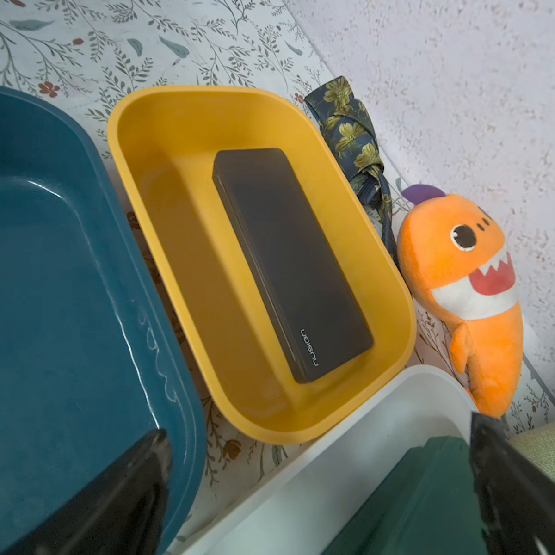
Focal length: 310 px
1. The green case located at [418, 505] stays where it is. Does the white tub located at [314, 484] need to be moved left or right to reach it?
Right
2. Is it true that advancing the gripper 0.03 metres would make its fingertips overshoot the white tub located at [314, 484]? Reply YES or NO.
NO
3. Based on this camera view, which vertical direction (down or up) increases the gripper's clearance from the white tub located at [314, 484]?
Up
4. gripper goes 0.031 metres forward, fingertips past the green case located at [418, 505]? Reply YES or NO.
NO
